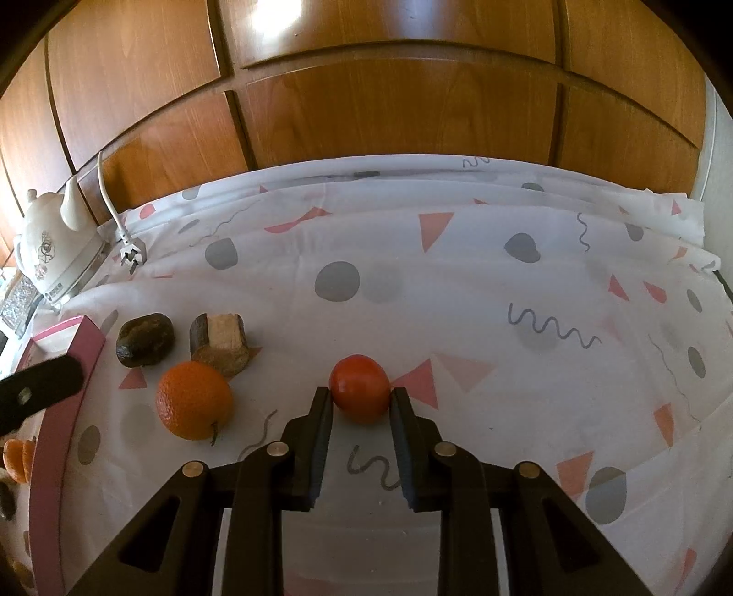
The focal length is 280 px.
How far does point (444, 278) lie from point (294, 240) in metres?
0.106

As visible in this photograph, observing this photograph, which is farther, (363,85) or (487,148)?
(487,148)

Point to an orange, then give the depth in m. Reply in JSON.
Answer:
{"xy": [193, 400], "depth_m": 0.104}

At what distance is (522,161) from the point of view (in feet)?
0.870

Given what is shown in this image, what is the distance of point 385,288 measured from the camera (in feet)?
0.570

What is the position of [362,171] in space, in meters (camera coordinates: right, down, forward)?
(0.003, -0.165, 0.284)

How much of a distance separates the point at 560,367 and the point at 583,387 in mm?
19

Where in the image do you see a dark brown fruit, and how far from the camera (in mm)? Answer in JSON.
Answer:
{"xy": [144, 339], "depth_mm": 138}

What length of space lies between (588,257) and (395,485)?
0.220 m

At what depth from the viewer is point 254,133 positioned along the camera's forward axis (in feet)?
0.881

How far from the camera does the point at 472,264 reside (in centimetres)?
17.8

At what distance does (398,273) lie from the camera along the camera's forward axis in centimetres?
18.0

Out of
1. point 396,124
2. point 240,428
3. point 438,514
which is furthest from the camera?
point 396,124

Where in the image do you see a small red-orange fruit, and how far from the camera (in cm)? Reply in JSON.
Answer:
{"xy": [359, 383], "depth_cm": 11.1}

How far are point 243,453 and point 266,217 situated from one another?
8.34 inches

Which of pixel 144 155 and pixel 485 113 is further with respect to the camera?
pixel 144 155

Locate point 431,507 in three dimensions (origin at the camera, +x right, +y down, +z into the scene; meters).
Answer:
(0.020, 0.053, 0.065)

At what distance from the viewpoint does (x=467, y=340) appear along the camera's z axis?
0.474 feet

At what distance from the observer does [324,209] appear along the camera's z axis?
246 millimetres

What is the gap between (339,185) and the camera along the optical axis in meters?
0.265

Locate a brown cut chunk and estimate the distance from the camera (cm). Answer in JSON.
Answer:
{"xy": [220, 341], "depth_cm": 12.9}
